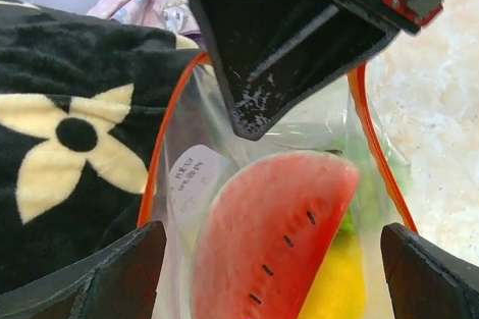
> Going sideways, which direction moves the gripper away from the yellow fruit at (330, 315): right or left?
left
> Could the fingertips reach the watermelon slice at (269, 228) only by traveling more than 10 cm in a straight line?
no
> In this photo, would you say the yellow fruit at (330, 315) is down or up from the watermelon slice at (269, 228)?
down
